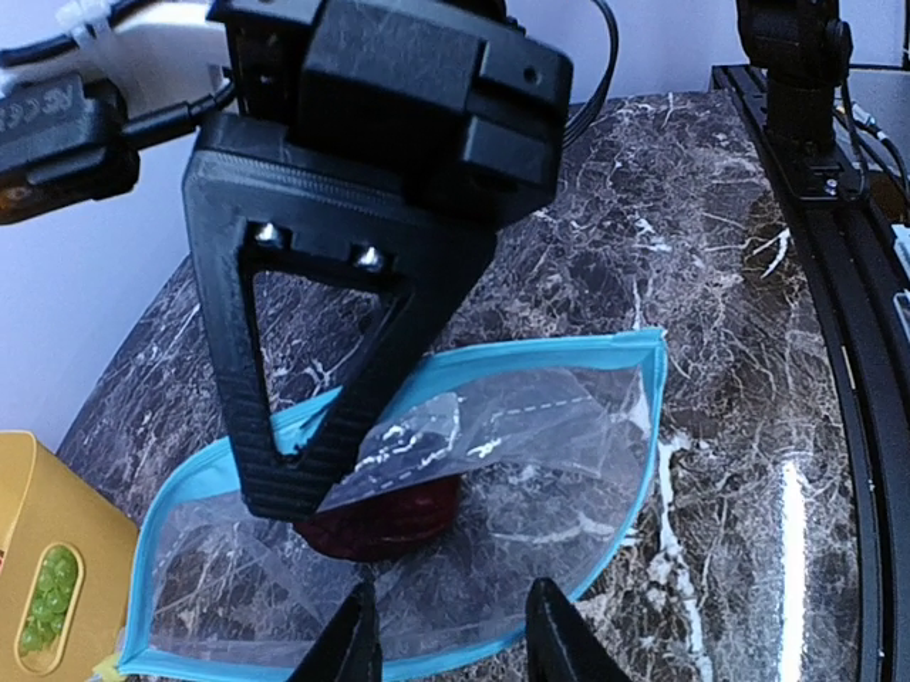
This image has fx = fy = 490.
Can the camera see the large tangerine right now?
No
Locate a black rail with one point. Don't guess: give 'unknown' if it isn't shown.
x=853, y=284
